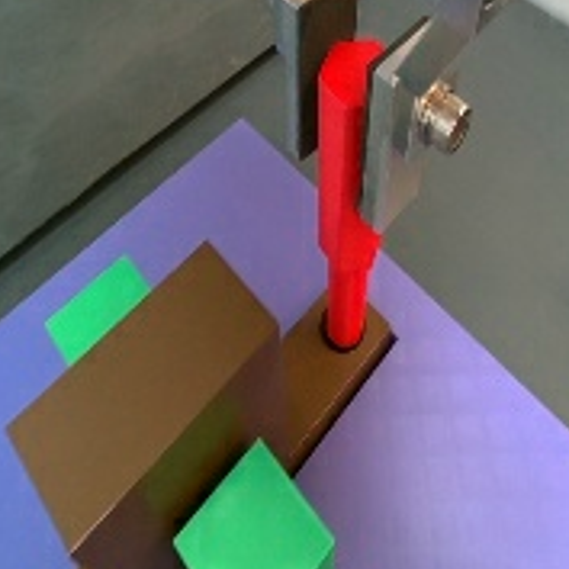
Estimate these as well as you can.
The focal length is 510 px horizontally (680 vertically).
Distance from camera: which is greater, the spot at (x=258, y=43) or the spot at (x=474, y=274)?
spot at (x=258, y=43)

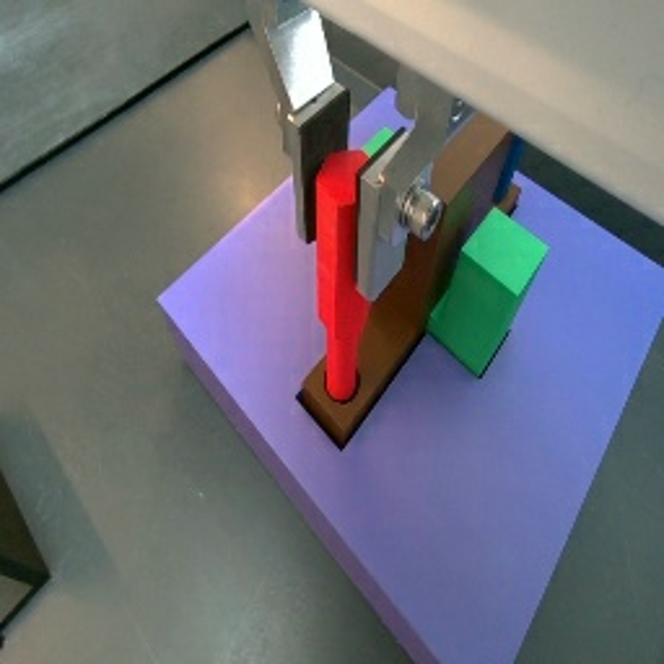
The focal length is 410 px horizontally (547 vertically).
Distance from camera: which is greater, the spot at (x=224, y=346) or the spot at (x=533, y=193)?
spot at (x=533, y=193)

